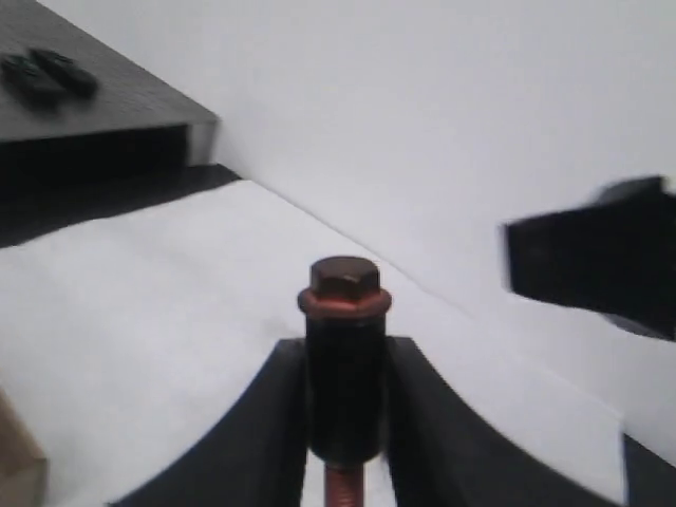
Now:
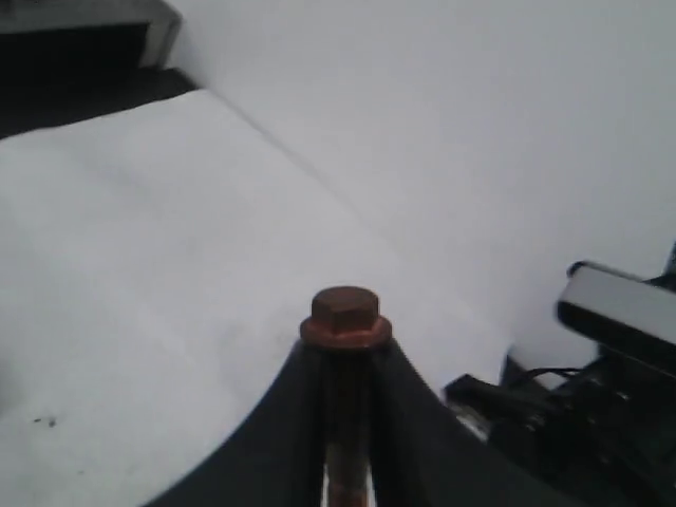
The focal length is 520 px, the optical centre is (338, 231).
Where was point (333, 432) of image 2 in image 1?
on the gripper
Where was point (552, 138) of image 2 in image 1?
out of view
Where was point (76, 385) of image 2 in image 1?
hidden
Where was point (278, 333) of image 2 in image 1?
hidden
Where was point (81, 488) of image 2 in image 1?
out of view
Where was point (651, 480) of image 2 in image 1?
on the gripper
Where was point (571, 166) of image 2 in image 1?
out of view
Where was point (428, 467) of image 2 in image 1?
on the gripper
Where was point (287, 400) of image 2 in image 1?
on the gripper
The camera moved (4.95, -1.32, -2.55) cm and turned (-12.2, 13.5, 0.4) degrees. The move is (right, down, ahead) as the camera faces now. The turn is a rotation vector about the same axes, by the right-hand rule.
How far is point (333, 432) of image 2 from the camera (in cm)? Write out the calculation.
Same point in image 1: it moves with the camera, so can't triangulate
Depth by eye ≈ 10.8 cm
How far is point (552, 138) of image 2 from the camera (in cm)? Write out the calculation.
Same point in image 1: out of view, so can't triangulate
Depth by eye ≈ 57.9 cm
